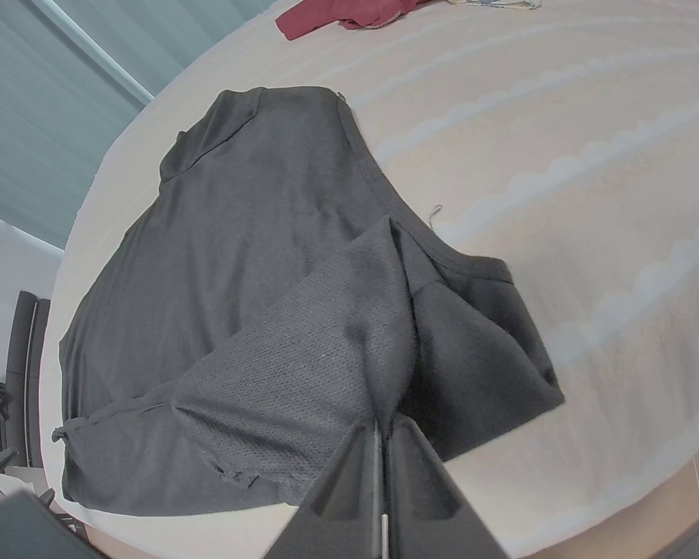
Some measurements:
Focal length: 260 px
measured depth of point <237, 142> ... 10 in
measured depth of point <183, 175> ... 11 in
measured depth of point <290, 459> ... 5 in
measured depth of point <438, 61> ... 7 in
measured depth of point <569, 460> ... 3 in
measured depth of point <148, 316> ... 9 in
